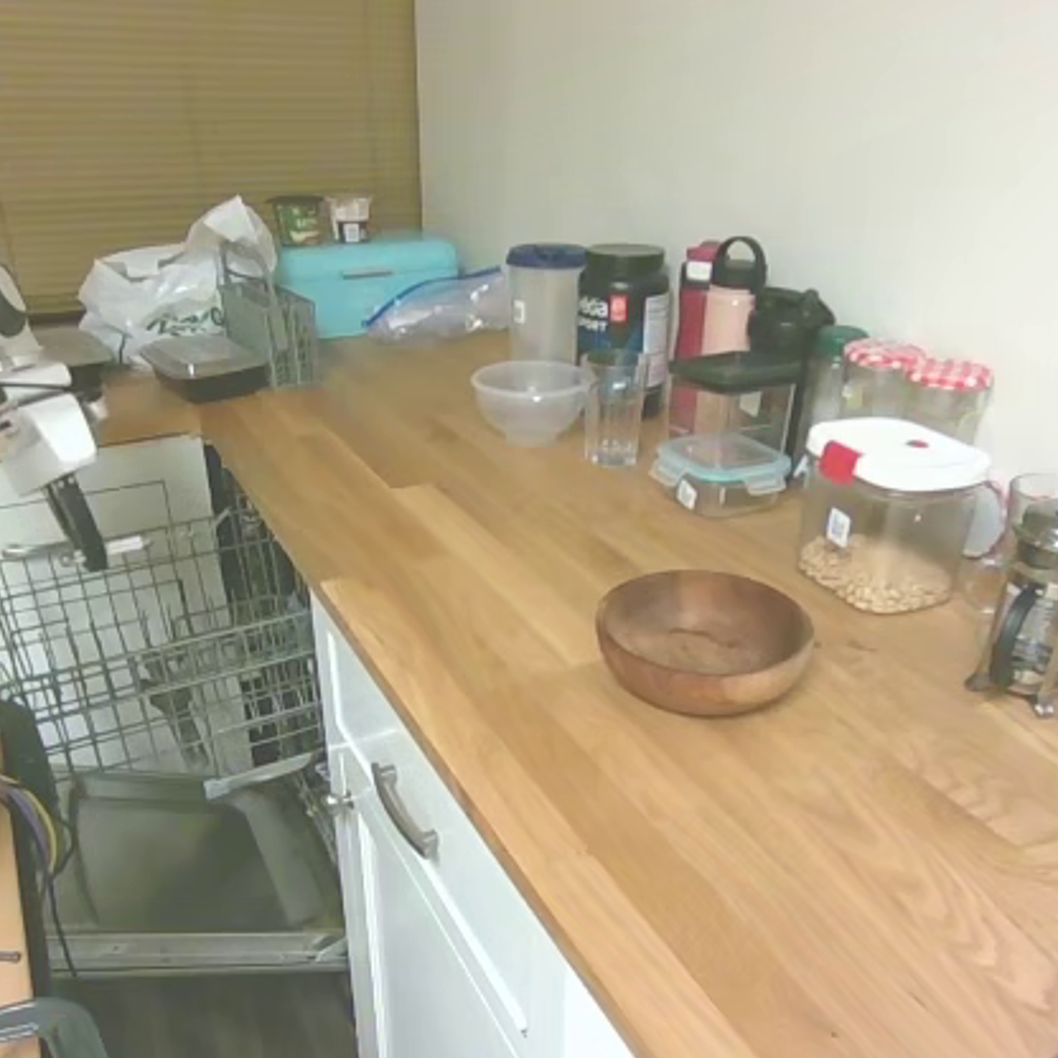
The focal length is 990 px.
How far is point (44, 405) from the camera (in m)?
0.95
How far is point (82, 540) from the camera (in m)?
1.04
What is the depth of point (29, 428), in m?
0.99
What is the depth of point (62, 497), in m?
1.02
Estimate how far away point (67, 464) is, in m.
0.96
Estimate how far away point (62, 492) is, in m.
1.02
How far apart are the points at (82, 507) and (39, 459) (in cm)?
6.6
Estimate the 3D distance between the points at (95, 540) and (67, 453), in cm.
12.4
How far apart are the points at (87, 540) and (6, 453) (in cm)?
14.5
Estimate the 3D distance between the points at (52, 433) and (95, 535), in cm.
13.6
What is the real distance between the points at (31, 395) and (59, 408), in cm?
2.9
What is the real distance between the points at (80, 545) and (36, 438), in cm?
12.5
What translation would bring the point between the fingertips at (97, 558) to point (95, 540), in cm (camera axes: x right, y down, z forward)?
0.2, -1.8, -1.2
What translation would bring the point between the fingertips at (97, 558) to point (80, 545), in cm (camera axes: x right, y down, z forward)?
-1.3, -1.3, -1.5
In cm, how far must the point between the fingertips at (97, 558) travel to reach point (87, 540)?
2.5
